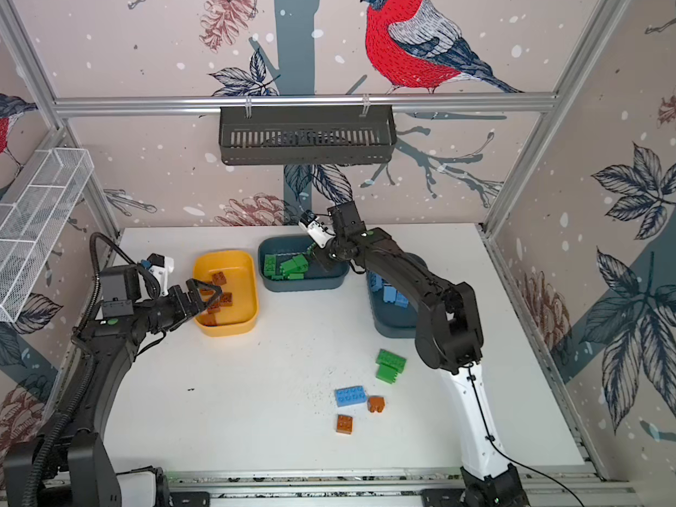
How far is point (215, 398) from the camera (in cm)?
90.3
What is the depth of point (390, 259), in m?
0.738
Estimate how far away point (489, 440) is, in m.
0.646
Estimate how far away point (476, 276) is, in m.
1.140
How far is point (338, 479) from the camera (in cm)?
80.7
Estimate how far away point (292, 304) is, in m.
1.079
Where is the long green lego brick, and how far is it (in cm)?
(270, 260), 114.4 cm
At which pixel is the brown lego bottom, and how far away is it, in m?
(345, 423), 0.840 m
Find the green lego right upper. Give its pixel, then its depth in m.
(390, 359), 0.942 m
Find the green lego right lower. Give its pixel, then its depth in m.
(385, 373), 0.926 m
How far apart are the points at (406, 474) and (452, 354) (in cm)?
33.7
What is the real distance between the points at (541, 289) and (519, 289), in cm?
10.9
